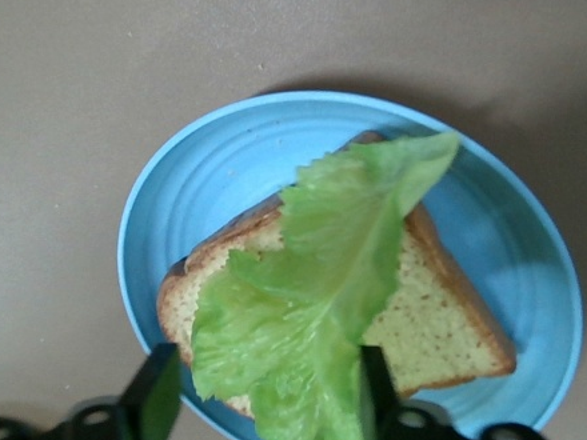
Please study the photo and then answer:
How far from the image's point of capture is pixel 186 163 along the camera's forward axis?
0.225 meters

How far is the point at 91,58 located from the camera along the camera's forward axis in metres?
0.234

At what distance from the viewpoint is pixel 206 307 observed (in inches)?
7.91

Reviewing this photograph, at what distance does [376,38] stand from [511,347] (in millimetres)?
139

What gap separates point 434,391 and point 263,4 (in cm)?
18.7

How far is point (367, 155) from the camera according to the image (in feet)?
0.622

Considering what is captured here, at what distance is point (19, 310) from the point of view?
13.08 inches

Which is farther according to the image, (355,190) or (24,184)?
(24,184)

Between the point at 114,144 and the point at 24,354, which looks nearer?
the point at 114,144

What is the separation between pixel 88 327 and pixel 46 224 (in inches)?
2.75

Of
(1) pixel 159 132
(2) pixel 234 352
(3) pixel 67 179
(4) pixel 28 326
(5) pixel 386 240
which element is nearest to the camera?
(5) pixel 386 240

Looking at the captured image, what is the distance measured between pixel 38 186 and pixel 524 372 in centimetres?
25.7

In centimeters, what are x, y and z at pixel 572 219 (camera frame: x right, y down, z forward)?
(11.1, 0.0, 20.2)

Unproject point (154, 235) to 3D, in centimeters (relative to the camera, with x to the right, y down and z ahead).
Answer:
(-6.6, 0.7, 24.8)

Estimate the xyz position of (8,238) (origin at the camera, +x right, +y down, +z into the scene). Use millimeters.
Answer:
(-167, 10, 306)

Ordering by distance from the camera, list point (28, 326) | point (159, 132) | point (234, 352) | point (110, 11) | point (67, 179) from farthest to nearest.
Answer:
point (28, 326) → point (67, 179) → point (159, 132) → point (110, 11) → point (234, 352)

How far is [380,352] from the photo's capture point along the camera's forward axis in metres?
0.150

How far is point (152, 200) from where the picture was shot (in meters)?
0.235

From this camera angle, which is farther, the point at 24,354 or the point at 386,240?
the point at 24,354

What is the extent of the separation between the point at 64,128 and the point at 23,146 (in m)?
0.031

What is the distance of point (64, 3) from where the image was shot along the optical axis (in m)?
0.226

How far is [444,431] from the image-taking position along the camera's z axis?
0.376 feet

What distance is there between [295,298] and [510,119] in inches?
4.13
